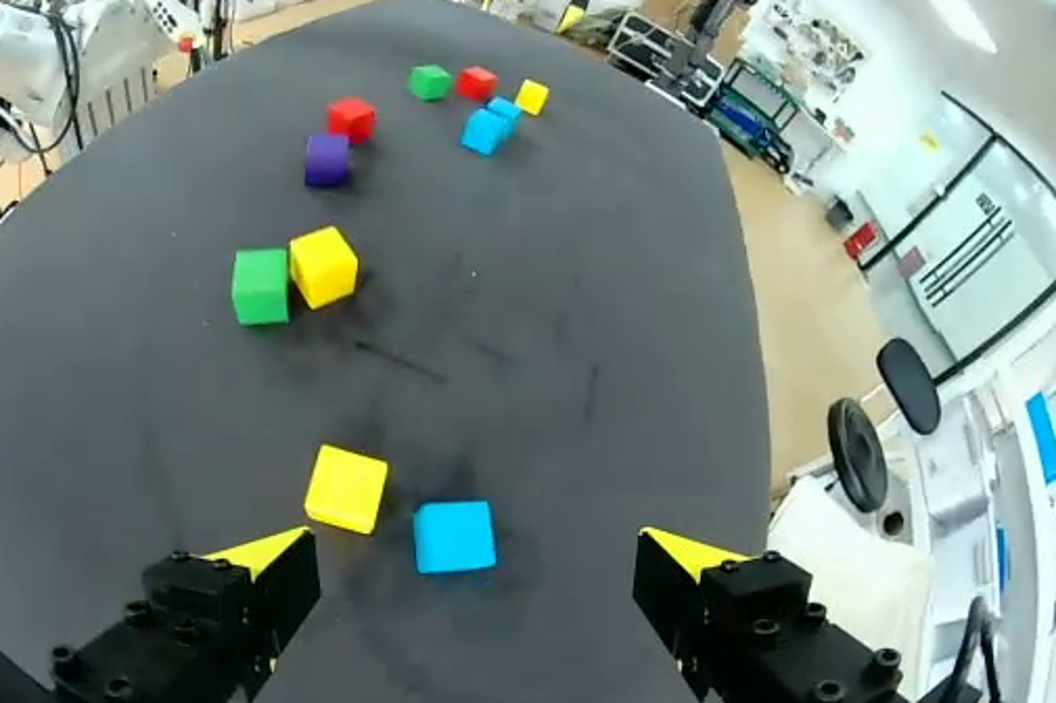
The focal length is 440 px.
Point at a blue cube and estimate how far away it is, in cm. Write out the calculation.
Pixel: (452, 532)
Opposite edges: (415, 537), (492, 537)
Apparent size = 492 - 415 = 77 px
Real size: about 3.4 cm
Depth = focal length * real size / apparent size = 440 * 3.4 / 77 = 19.4 cm
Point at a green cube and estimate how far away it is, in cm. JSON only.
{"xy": [258, 268], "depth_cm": 20.8}
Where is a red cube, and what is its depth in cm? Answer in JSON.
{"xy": [350, 118], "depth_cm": 29.8}
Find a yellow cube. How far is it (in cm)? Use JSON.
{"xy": [346, 488], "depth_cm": 17.7}
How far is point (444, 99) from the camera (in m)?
0.408
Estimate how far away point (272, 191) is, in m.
0.276
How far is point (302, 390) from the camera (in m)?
0.219
